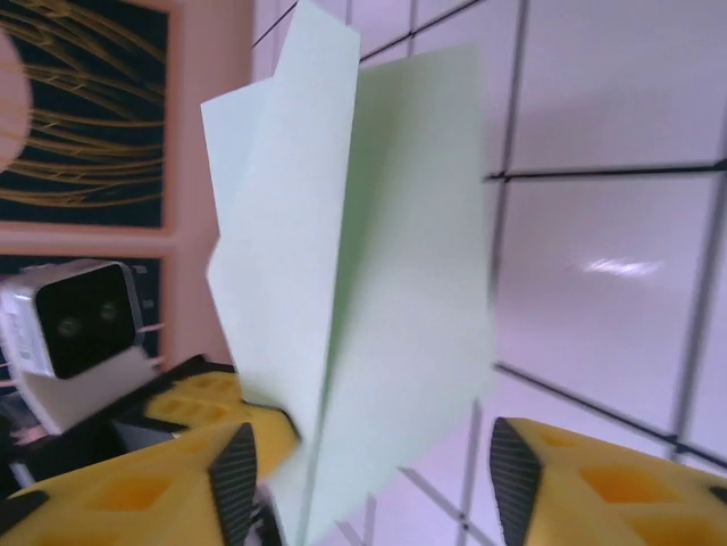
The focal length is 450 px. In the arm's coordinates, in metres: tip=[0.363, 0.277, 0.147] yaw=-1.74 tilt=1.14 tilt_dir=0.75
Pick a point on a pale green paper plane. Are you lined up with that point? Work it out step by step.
Pale green paper plane: pixel (347, 273)
Spot straight below the gripper: (698, 390)
Error right in the picture: about -0.037 m
Error up in the picture: about 0.040 m
Picture right, in the arm's axes = (cos(yaw), sin(yaw)) = (cos(-1.74), sin(-1.74)) = (-0.168, -0.986)
Picture up, in the arm's axes = (-sin(yaw), cos(yaw)) = (0.986, -0.168)
Move = error right * picture right + error up * picture up = -0.037 * (-0.168, -0.986) + 0.040 * (0.986, -0.168) = (0.046, 0.030) m
New position = tip + move = (0.363, 0.277) + (0.046, 0.030) = (0.409, 0.307) m
Length of the move = sqrt(0.046^2 + 0.030^2) = 0.055 m
Lined up (within 0.02 m)? 0.055 >= 0.02, so no
